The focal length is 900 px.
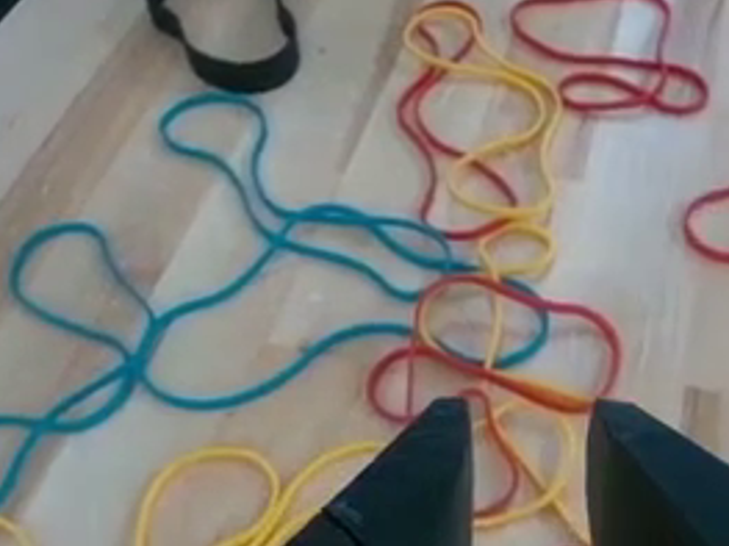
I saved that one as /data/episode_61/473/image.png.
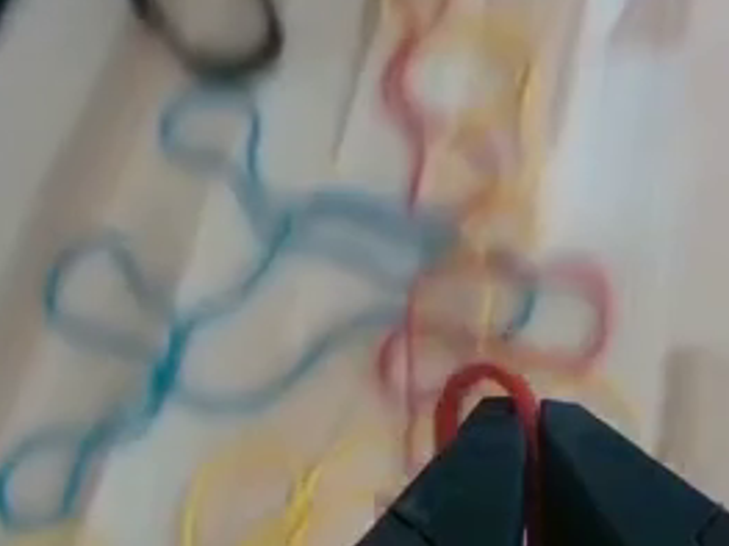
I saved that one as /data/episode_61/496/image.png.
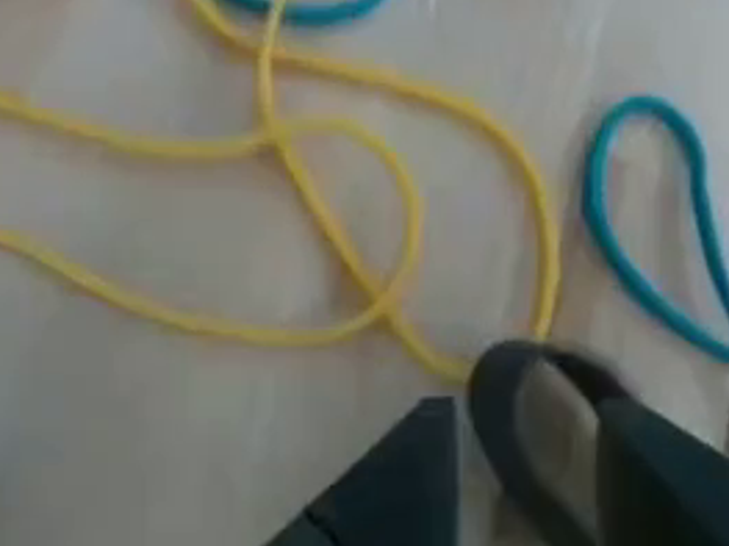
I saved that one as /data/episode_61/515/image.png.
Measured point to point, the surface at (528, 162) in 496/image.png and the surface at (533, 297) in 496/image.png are 2 inches apart.
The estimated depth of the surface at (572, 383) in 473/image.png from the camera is 11 inches.
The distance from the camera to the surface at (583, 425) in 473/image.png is 10 inches.
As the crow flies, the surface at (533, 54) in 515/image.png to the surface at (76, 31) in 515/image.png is 3 inches.
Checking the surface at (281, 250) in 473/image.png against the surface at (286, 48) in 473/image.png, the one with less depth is the surface at (281, 250) in 473/image.png.
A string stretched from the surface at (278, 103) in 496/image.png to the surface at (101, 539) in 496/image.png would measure 7 inches.
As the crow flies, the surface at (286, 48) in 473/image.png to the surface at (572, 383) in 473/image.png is 7 inches.
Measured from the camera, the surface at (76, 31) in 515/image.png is 5 inches away.
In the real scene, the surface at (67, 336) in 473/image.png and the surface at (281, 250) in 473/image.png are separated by 3 inches, point to point.
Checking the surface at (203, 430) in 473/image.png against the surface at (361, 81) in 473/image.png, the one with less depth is the surface at (203, 430) in 473/image.png.
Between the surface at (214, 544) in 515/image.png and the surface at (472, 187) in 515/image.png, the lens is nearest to the surface at (214, 544) in 515/image.png.
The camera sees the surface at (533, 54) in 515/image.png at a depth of 7 inches.
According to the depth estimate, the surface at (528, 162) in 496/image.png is 13 inches from the camera.
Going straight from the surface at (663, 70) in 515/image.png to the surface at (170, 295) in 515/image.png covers 4 inches.
